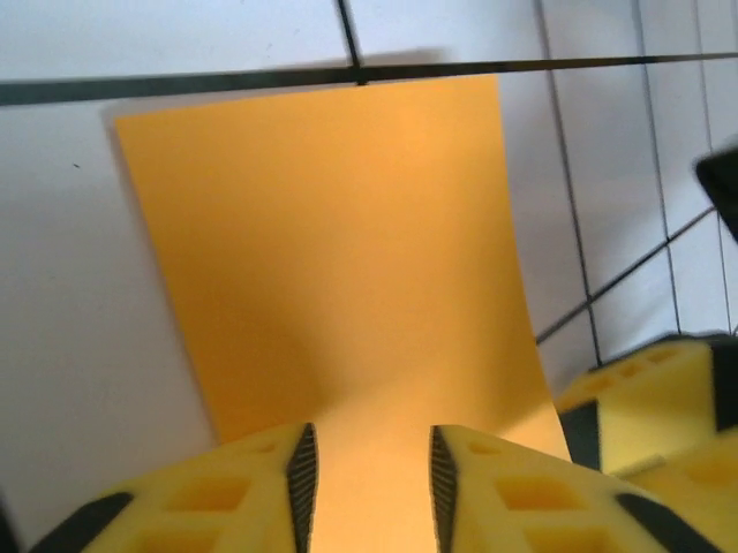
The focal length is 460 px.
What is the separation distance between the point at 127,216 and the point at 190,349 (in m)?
0.029

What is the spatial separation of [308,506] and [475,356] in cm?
7.7

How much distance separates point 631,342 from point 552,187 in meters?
0.100

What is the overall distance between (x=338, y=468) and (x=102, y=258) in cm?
7.3

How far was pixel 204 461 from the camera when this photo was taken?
73 mm

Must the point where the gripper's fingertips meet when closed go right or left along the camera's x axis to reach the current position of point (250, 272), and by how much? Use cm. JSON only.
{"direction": "left", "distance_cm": 2.7}

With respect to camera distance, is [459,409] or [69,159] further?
[459,409]

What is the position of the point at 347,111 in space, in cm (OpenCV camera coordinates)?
(-0.5, -4.3, 11.6)

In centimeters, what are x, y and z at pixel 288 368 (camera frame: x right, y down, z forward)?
(-1.8, 2.1, 10.6)

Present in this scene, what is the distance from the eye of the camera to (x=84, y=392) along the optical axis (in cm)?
8.1

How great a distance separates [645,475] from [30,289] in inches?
5.17

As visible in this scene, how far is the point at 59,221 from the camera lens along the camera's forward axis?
3.10 inches

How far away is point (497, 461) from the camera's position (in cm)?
7.3

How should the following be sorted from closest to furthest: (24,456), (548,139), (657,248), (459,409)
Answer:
(24,456)
(459,409)
(548,139)
(657,248)

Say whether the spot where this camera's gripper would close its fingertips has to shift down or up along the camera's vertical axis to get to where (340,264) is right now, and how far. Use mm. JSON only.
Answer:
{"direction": "up", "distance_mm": 38}

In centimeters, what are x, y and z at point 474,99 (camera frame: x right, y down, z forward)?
(3.5, -5.8, 14.7)

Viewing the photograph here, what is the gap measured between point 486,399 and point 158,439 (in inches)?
3.94

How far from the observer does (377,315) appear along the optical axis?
122 mm

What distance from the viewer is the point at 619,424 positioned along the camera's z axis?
0.146 m

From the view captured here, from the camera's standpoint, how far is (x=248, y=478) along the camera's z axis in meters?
0.069

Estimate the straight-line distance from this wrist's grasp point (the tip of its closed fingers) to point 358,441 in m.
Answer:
0.025

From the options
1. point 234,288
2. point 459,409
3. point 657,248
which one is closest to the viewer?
point 234,288

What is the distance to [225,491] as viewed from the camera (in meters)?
0.071

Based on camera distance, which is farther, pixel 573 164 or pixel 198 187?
pixel 573 164

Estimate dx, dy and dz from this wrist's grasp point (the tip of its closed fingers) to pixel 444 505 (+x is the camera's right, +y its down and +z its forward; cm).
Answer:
(1.2, 0.6, -1.3)

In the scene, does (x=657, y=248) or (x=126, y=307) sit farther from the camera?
(x=657, y=248)

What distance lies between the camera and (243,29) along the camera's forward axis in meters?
0.100
